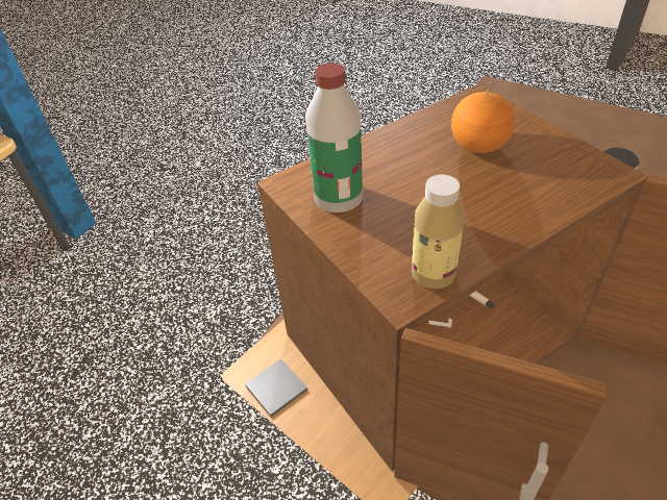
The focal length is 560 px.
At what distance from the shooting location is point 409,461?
27.88 inches

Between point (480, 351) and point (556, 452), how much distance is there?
15.1cm

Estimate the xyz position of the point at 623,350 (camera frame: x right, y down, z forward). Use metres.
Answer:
(0.455, 0.158, 0.875)

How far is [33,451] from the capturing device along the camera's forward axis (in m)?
1.49

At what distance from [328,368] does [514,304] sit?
34.4cm

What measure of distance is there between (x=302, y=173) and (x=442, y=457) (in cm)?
38.9

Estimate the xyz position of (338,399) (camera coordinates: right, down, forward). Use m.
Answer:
(0.007, 0.225, 0.841)

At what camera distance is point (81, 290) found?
1889mm

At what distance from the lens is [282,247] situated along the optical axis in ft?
2.42

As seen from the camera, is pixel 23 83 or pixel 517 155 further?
pixel 23 83

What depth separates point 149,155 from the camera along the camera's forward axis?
242.0 cm

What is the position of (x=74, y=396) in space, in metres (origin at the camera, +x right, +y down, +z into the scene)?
(-0.742, 0.419, 1.600)

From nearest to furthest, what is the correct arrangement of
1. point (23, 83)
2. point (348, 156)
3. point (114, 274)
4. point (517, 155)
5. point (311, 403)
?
point (348, 156) → point (517, 155) → point (311, 403) → point (23, 83) → point (114, 274)

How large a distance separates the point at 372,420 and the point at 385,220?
0.28 meters

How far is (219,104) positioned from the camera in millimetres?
2686

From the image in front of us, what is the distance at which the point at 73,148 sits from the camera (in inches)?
98.21

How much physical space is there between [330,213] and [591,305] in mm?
452

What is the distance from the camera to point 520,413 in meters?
0.54

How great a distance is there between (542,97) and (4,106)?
5.033ft

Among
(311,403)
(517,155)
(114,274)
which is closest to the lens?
(517,155)

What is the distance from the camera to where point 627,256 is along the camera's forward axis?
0.75 m
